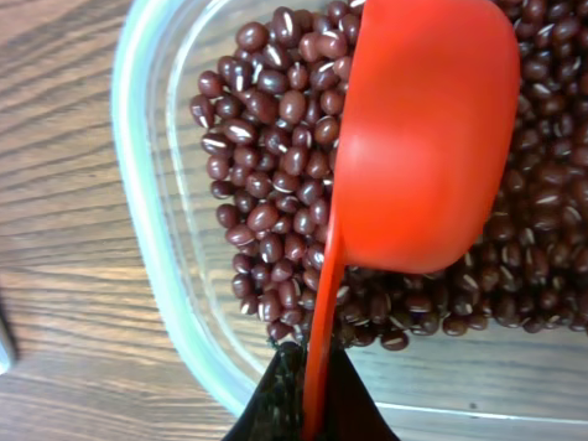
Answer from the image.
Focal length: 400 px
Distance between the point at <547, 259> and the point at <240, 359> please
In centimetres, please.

roughly 14.1 centimeters

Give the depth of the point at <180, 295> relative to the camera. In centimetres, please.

roughly 9.8 centimeters

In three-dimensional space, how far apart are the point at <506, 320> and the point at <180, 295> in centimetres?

roughly 8.7 centimeters

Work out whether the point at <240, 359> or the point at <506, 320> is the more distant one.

the point at <240, 359>

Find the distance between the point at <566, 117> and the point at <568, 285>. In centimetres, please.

roughly 4.4 centimeters

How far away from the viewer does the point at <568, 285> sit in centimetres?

roughly 10.1 centimeters

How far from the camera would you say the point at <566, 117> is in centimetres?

roughly 10.0 centimeters

